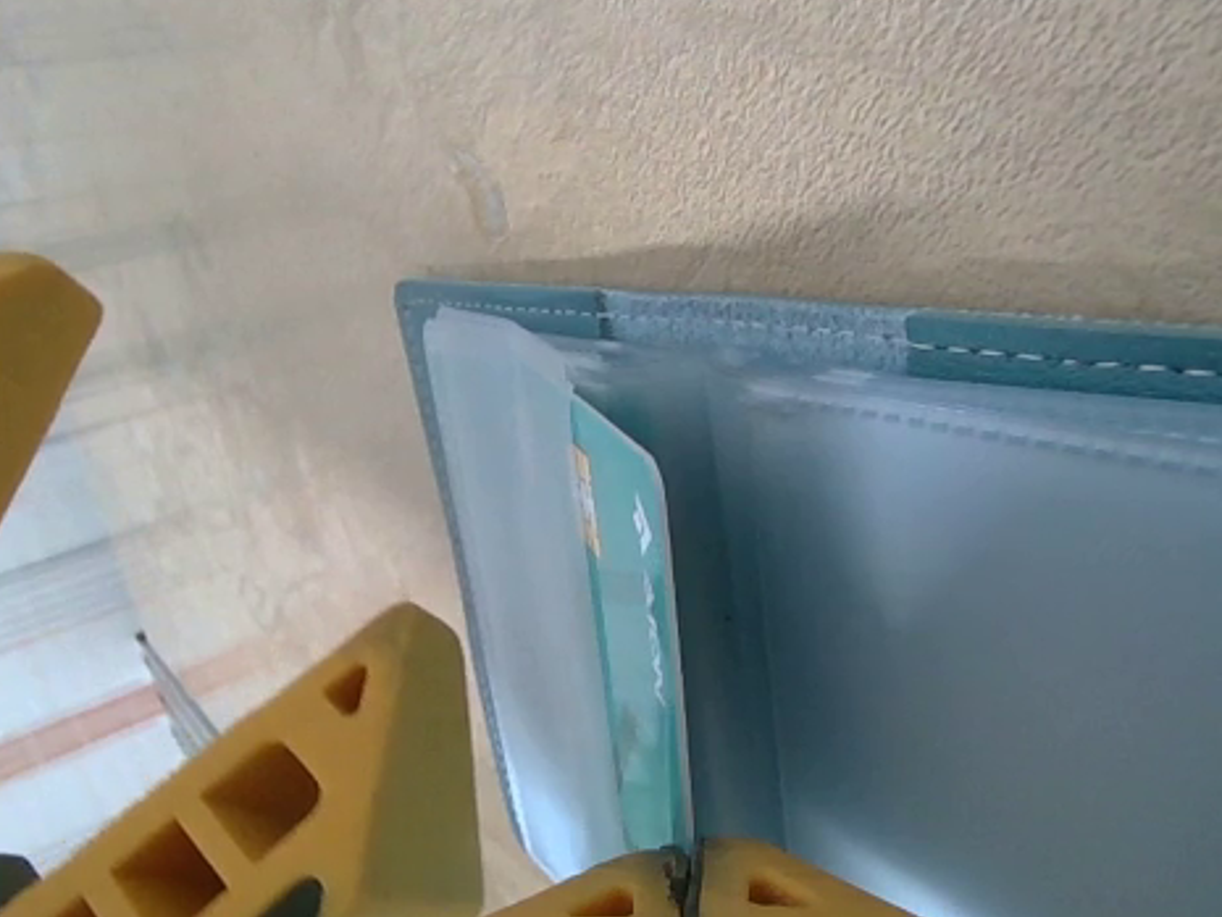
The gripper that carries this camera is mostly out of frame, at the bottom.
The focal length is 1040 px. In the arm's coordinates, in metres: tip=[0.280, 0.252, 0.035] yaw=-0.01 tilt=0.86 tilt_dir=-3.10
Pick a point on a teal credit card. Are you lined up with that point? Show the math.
Teal credit card: at (639, 647)
Where the gripper would land if lowered vertically: (872, 777)
Offset right in the image ≈ -0.018 m
Offset up in the image ≈ 0.014 m
Image right, in the arm's axes = (cos(yaw), sin(yaw)) = (cos(-0.01), sin(-0.01)) = (1.000, -0.010)
Image up, in the arm's axes = (-sin(yaw), cos(yaw)) = (0.010, 1.000)
Move = offset right × image right + offset up × image up = -0.018 × (1.000, -0.010) + 0.014 × (0.010, 1.000) = (-0.018, 0.014) m
Target = tip + move = (0.280, 0.252) + (-0.018, 0.014) = (0.262, 0.266) m
Distance to move = √((-0.018)² + 0.014²) = 0.023 m
Lined up (within 0.02 m)? 0.023 ≥ 0.02, so no
